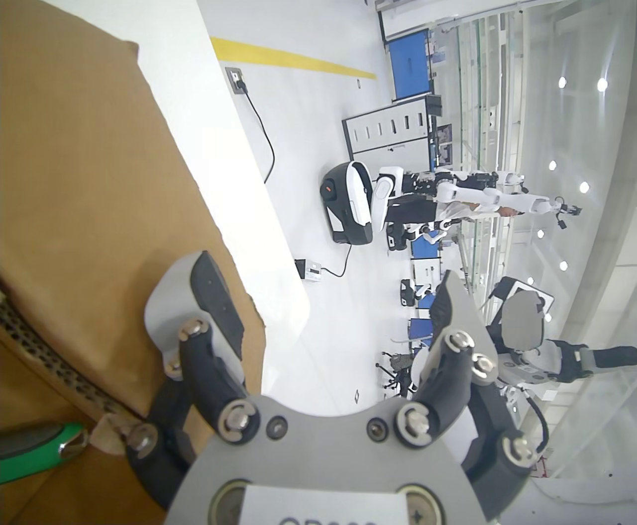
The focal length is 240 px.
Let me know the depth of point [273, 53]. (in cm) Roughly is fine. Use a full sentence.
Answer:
From the lens, point [273, 53] is about 154 centimetres away.
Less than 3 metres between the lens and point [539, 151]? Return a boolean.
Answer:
False
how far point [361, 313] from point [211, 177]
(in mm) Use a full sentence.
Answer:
As the crow flies, point [361, 313] to point [211, 177] is 2912 millimetres.
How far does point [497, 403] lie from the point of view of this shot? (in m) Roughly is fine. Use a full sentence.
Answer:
From the lens, point [497, 403] is about 0.07 metres away.
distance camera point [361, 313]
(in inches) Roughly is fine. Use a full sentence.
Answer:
Looking through the camera, point [361, 313] is about 120 inches away.
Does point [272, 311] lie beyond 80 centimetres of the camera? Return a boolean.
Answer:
False
